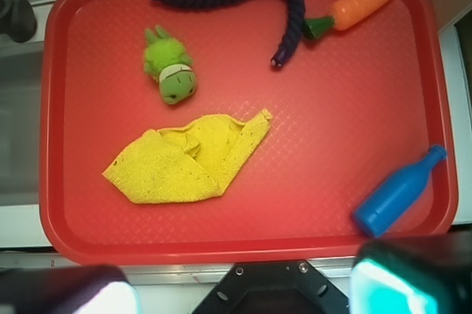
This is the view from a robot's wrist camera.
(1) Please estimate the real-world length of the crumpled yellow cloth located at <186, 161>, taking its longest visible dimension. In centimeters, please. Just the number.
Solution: 15.9
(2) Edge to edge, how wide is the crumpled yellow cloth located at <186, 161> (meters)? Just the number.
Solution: 0.077
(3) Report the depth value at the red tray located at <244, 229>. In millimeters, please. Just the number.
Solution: 304
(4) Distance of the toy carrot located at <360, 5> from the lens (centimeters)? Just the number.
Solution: 30.6
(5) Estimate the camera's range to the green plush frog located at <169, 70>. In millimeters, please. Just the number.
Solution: 286
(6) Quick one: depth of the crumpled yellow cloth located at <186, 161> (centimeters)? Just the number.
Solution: 29.6
